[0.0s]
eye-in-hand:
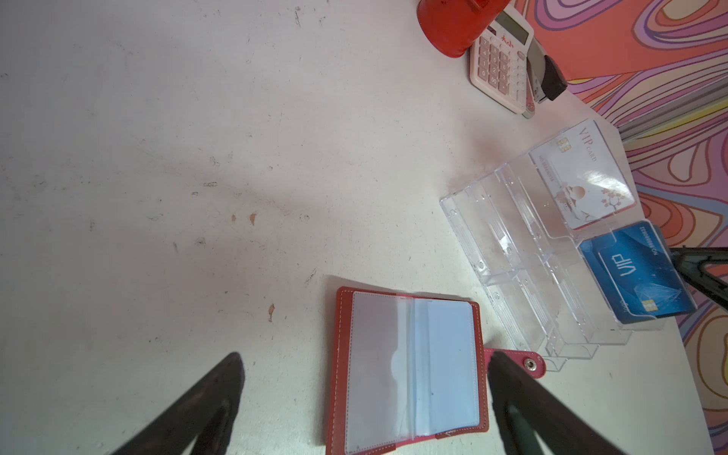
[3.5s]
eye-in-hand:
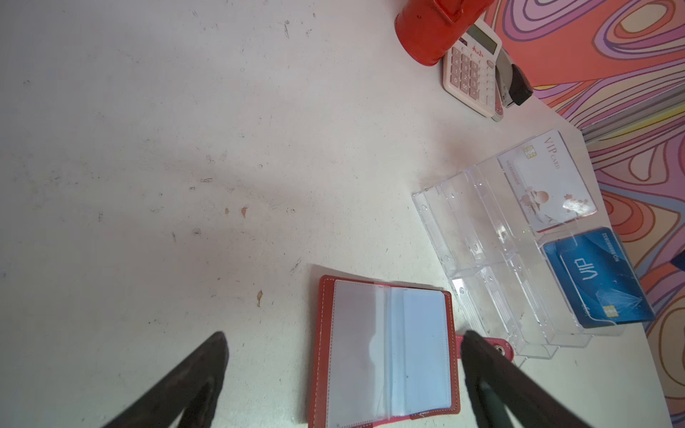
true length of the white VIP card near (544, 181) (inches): 3.6
